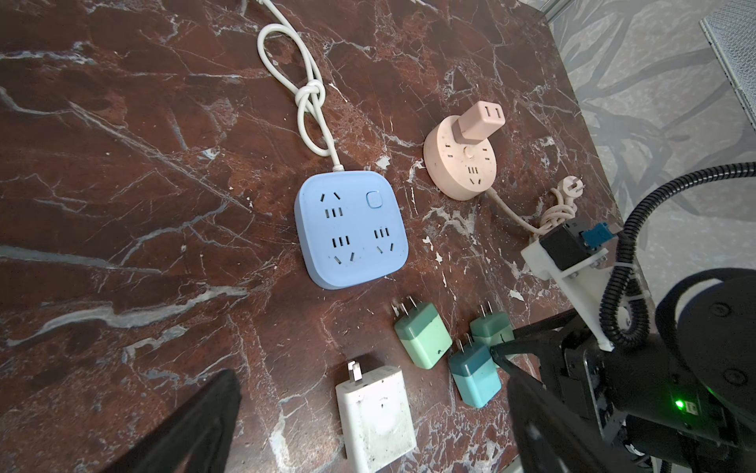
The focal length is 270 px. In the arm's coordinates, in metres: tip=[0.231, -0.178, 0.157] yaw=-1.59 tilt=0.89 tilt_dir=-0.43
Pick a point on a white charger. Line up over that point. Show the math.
White charger: at (374, 406)
Where the gripper would land: (294, 357)
Error right in the image ≈ 0.058 m
Error up in the image ≈ -0.034 m
Image right, in the arm's axes = (cos(yaw), sin(yaw)) = (cos(-1.59), sin(-1.59)) = (-0.019, -1.000)
Image up, in the arm's axes = (-sin(yaw), cos(yaw)) = (1.000, -0.019)
Move = error right × image right + error up × image up = 0.058 × (-0.019, -1.000) + (-0.034) × (1.000, -0.019) = (-0.035, -0.057) m
Goal = tip + move = (0.231, -0.178) + (-0.035, -0.057) = (0.196, -0.235) m
Distance to move = √((-0.035)² + (-0.057)²) = 0.067 m
Already lined up (within 0.02 m)? 0.067 ≥ 0.02, so no
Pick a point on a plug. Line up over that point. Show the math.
Plug: at (421, 330)
Where the gripper would land: (294, 357)
Error right in the image ≈ 0.109 m
Error up in the image ≈ 0.018 m
Image right, in the arm's axes = (cos(yaw), sin(yaw)) = (cos(-1.59), sin(-1.59)) = (-0.019, -1.000)
Image up, in the arm's axes = (-sin(yaw), cos(yaw)) = (1.000, -0.019)
Move = error right × image right + error up × image up = 0.109 × (-0.019, -1.000) + 0.018 × (1.000, -0.019) = (0.016, -0.109) m
Goal = tip + move = (0.231, -0.178) + (0.016, -0.109) = (0.247, -0.287) m
Distance to move = √(0.016² + (-0.109)²) = 0.110 m
Already lined up (within 0.02 m)? 0.110 ≥ 0.02, so no
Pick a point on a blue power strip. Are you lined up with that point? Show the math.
Blue power strip: at (350, 224)
Where the gripper would land: (294, 357)
Error right in the image ≈ 0.034 m
Error up in the image ≈ 0.105 m
Image right, in the arm's axes = (cos(yaw), sin(yaw)) = (cos(-1.59), sin(-1.59)) = (-0.019, -1.000)
Image up, in the arm's axes = (-sin(yaw), cos(yaw)) = (1.000, -0.019)
Move = error right × image right + error up × image up = 0.034 × (-0.019, -1.000) + 0.105 × (1.000, -0.019) = (0.104, -0.036) m
Goal = tip + move = (0.231, -0.178) + (0.104, -0.036) = (0.335, -0.214) m
Distance to move = √(0.104² + (-0.036)²) = 0.110 m
Lined up (within 0.02 m)? 0.110 ≥ 0.02, so no
